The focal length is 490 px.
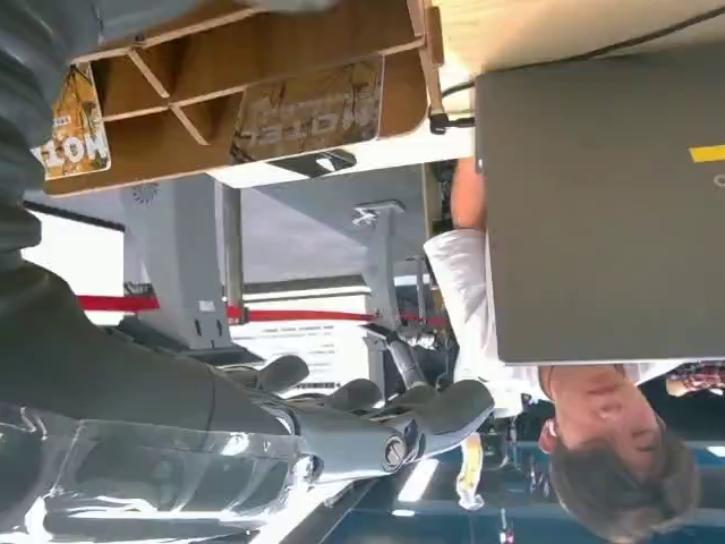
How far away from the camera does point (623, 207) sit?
34.1 cm

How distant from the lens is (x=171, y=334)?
4.450ft

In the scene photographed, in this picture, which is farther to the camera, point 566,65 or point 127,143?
point 566,65

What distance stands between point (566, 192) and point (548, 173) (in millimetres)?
21

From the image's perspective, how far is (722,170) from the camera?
336 millimetres

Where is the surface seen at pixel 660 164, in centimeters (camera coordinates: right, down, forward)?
(21.6, -7.7, 34.8)

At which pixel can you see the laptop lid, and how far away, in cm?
(672, 193), 33.7 cm

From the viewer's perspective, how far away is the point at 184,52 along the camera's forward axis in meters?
0.203

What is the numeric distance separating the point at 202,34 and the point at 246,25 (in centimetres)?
2.0

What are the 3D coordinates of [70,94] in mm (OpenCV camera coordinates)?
(-123, -75, 208)

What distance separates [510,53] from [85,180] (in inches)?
13.04

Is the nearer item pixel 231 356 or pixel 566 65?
pixel 566 65

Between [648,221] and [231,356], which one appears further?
[231,356]

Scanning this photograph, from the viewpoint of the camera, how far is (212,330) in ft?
4.765

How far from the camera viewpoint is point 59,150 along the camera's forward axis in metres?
0.215

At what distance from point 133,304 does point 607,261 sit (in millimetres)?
1406

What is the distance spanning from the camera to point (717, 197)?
1.076 ft

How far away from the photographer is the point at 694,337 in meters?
0.293
